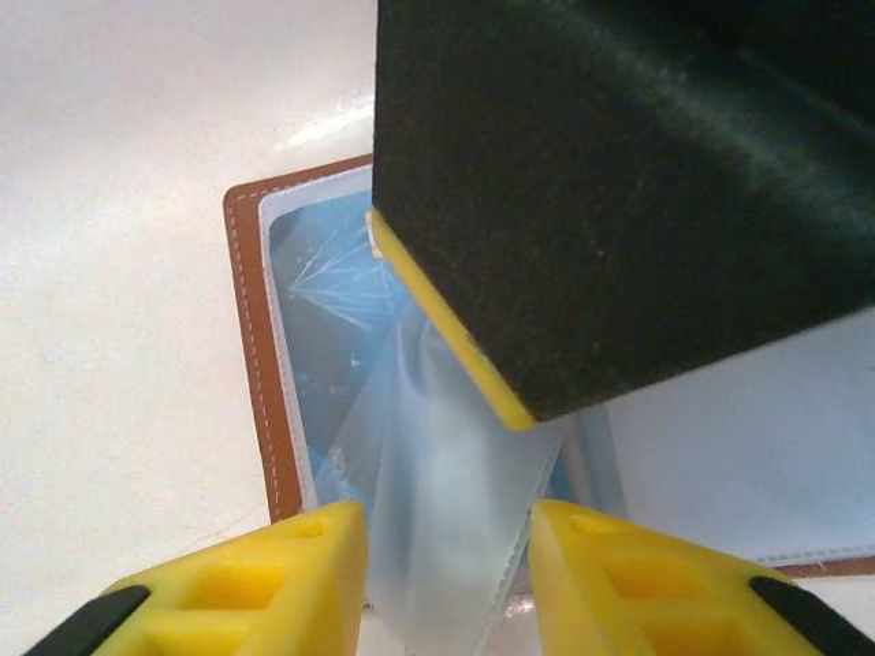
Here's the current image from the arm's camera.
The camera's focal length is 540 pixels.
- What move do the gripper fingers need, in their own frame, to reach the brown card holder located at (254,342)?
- 4.9 centimetres left, 0.8 centimetres up and 5.4 centimetres forward, gripper frame.
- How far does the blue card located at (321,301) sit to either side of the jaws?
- Probably 3.1 centimetres left.
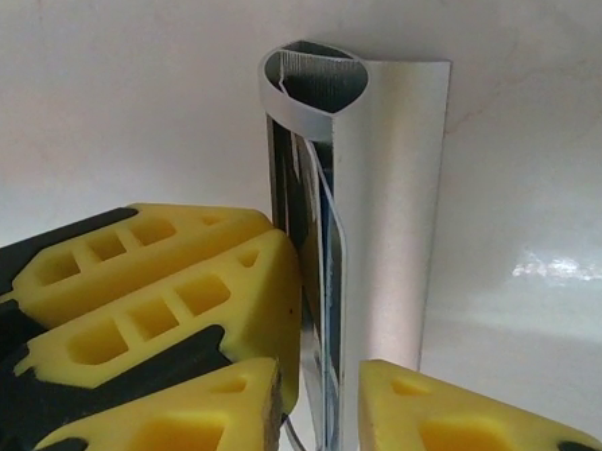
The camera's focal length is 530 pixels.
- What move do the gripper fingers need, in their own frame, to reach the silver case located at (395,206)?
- 1.8 centimetres right, 1.2 centimetres up and 4.5 centimetres forward, gripper frame.
